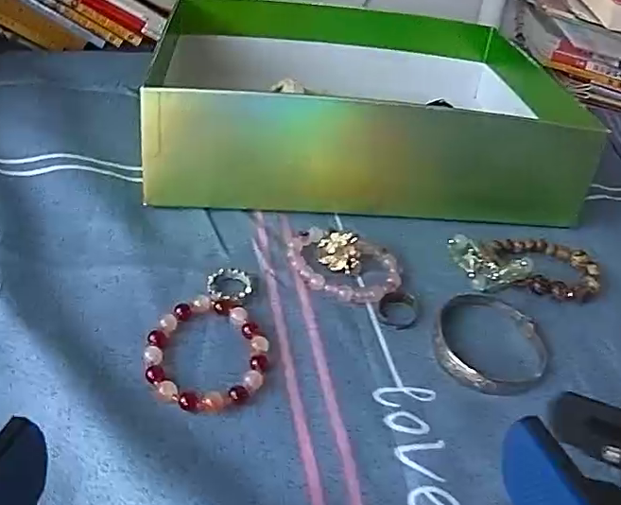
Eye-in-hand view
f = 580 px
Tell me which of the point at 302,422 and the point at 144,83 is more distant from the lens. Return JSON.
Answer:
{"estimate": "point at 144,83"}
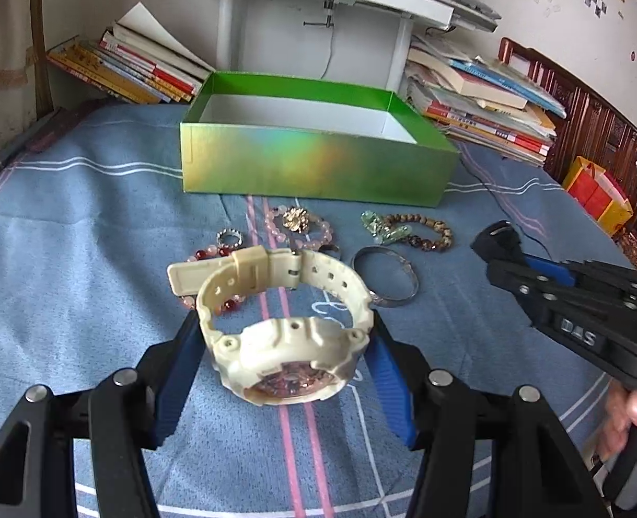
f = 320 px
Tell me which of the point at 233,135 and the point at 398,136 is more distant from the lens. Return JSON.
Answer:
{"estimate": "point at 398,136"}
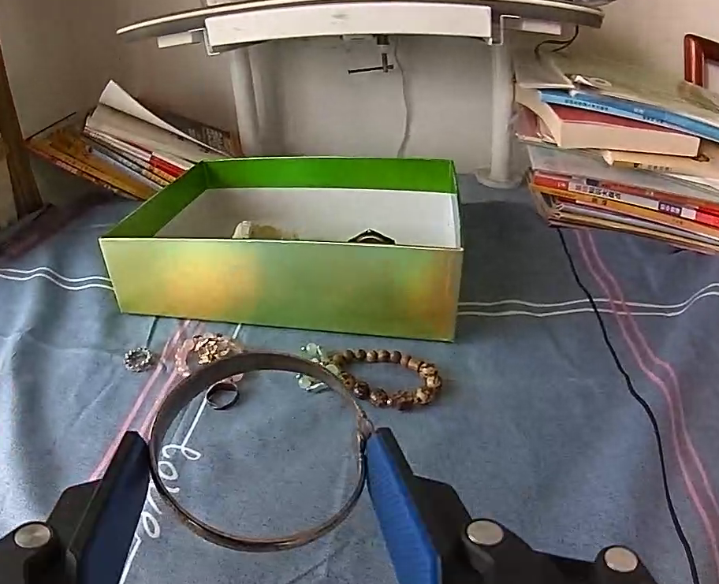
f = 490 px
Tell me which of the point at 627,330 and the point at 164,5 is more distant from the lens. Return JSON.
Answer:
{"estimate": "point at 164,5"}
